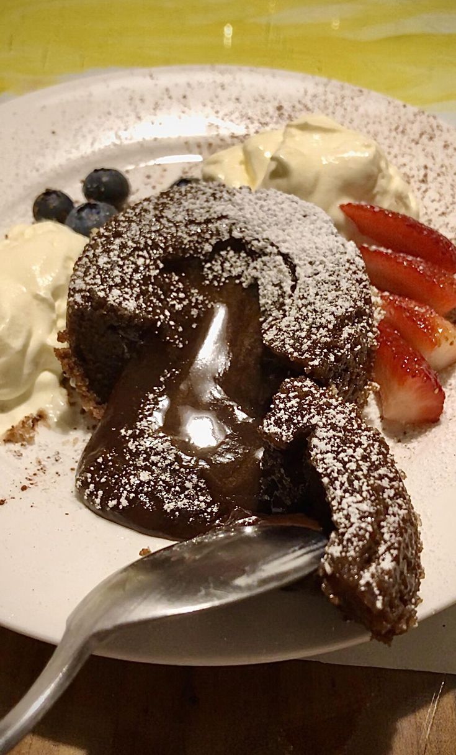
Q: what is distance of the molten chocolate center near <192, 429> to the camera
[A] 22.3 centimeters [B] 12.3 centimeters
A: [A]
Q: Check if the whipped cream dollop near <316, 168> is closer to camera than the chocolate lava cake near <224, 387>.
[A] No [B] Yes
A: [A]
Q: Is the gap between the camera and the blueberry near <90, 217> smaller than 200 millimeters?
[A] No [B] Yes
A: [A]
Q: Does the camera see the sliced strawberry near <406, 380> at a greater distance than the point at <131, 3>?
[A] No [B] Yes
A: [A]
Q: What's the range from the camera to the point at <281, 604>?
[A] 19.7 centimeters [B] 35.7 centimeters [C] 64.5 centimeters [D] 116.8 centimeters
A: [A]
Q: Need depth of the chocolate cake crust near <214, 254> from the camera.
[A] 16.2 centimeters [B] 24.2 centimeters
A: [B]
